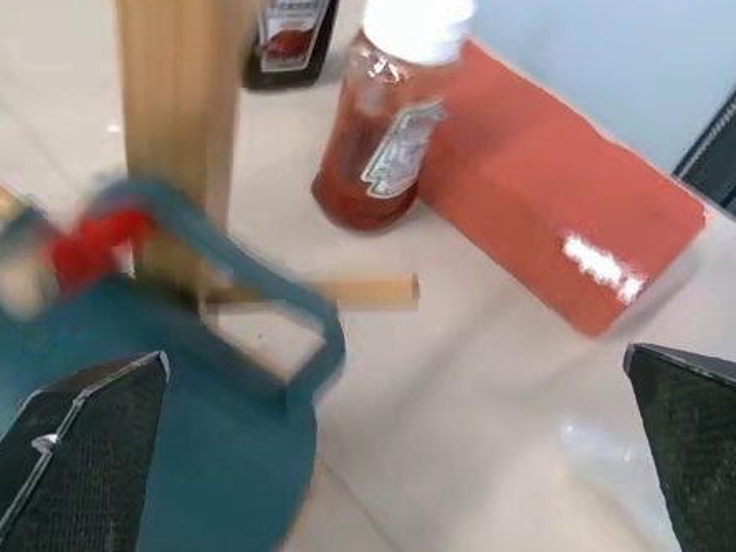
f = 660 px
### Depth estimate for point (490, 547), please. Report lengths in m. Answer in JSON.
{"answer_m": 0.285}

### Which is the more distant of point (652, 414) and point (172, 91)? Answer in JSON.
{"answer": "point (172, 91)"}

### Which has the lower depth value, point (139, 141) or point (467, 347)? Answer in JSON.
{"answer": "point (139, 141)"}

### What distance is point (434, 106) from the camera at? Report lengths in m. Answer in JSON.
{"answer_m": 0.320}

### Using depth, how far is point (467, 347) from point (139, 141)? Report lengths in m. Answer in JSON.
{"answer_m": 0.237}

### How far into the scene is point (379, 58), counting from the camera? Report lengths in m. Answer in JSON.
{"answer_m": 0.303}

